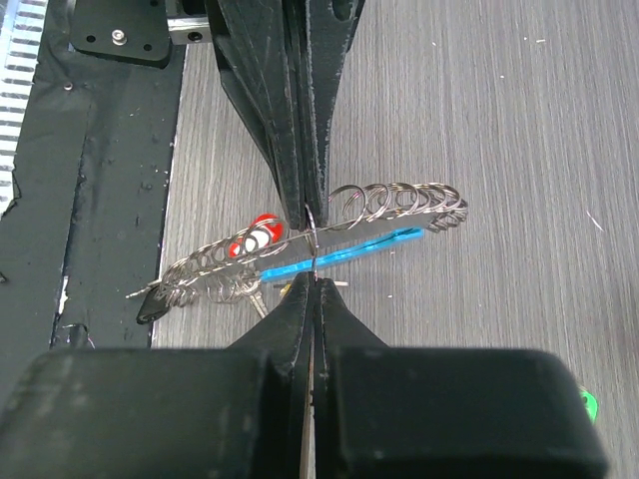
Q: What distance is pixel column 417, row 60 from the camera at? Give it in cm. Digits only.
A: 35.3
Q: Is it more than 75 cm from the camera to pixel column 551, row 162? Yes or no?
A: No
Q: i need the depth for pixel column 360, row 31
Give it in cm. Digits only.
A: 34.7
Q: Compute the depth of pixel column 134, row 307 in camera coordinates. Give it in cm. Digits only.
A: 26.6
Q: From where this photo was taken, how far away is pixel column 344, row 200? Give it in cm. Digits only.
A: 31.2
Q: Need to know if pixel column 101, row 415 is further from the camera than pixel column 476, row 252. Yes or no?
A: No
Q: What is the distance between pixel column 101, row 415 and pixel column 417, row 60, measured point to point? Give it in cm. Digits only.
A: 38.2
